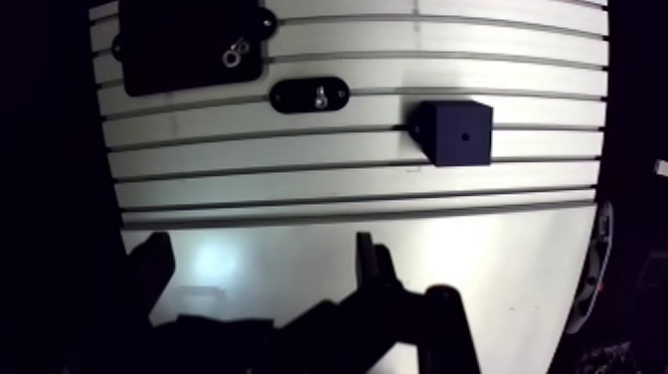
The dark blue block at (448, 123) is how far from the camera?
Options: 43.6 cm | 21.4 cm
43.6 cm
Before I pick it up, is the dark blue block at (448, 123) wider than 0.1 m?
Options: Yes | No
No
